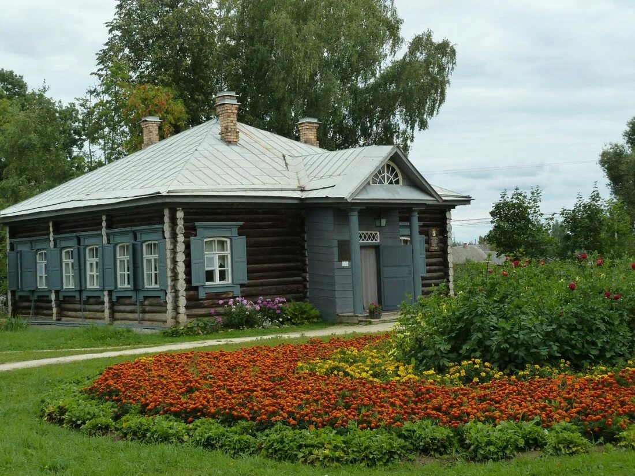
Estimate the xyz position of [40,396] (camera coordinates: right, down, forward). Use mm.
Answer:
(-3674, 2095, 10445)

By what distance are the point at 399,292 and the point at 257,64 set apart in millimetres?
18318

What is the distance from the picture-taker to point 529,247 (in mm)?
28766

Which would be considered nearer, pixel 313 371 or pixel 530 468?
pixel 530 468

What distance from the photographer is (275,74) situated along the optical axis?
35.0 meters

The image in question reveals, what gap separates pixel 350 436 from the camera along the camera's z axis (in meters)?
6.96

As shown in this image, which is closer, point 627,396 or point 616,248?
point 627,396

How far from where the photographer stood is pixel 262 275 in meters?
20.3

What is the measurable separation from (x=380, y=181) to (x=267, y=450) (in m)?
14.4

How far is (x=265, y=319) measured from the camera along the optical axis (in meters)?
19.5

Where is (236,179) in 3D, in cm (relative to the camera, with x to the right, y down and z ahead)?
(-209, -153, 2044)

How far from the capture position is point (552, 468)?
20.2ft

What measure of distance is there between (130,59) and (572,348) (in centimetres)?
3328

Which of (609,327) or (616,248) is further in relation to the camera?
(616,248)

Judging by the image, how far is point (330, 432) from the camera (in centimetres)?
720

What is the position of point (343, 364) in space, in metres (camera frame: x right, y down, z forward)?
(0.33, 1.63, 10.12)

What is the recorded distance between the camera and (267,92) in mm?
36531

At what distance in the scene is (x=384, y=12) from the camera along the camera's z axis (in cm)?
3872

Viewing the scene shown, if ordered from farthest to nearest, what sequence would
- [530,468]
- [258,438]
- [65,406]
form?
1. [65,406]
2. [258,438]
3. [530,468]

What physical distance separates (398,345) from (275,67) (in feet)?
85.5

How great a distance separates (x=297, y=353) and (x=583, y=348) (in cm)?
406

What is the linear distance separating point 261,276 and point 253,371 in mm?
10231

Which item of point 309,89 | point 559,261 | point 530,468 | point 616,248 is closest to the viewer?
point 530,468
